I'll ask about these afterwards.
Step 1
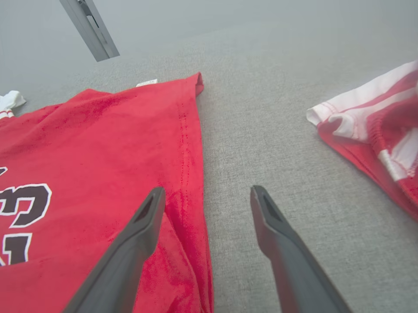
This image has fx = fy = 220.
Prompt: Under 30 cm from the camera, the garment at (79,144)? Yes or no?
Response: yes

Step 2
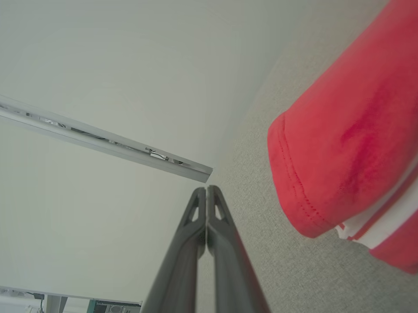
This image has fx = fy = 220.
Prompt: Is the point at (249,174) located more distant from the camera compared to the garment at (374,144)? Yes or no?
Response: yes

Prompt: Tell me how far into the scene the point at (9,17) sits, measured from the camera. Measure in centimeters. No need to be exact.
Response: approx. 54 cm

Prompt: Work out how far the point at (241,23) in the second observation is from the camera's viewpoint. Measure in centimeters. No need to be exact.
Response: approx. 61 cm

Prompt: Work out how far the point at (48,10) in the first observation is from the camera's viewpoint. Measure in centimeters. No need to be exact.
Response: approx. 56 cm

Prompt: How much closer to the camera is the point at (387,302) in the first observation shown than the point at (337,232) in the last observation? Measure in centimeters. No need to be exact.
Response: 6 cm

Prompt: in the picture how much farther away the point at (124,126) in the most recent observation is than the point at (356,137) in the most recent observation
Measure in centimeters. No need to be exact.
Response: approx. 60 cm

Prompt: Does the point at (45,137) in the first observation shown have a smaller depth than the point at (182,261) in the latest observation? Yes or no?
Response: no

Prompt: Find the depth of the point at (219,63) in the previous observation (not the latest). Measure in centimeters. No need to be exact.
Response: approx. 28 cm

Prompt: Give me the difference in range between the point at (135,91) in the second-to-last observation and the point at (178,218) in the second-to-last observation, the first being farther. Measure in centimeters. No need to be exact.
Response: approx. 9 cm

